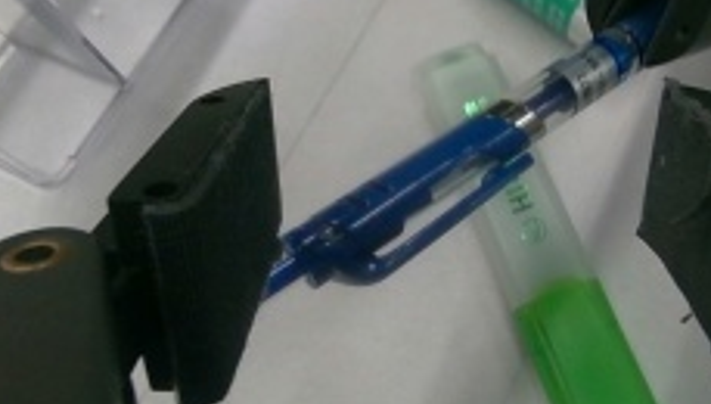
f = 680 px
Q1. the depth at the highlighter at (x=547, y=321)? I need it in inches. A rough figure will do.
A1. 7

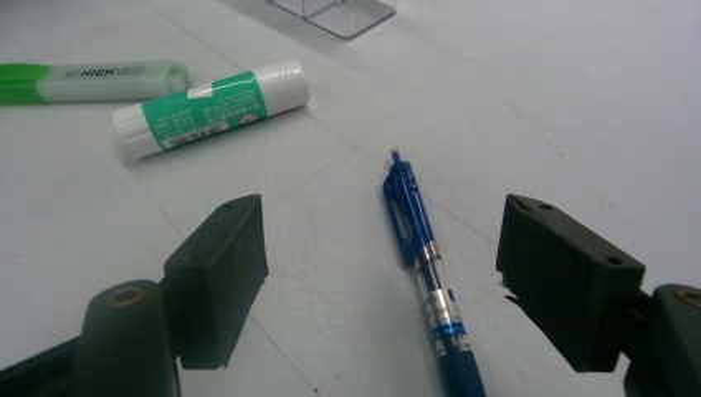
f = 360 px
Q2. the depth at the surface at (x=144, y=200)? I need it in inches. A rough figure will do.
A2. 7

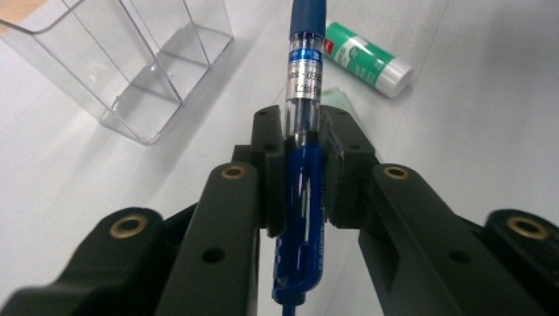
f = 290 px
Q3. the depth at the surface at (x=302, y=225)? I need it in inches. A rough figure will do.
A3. 4

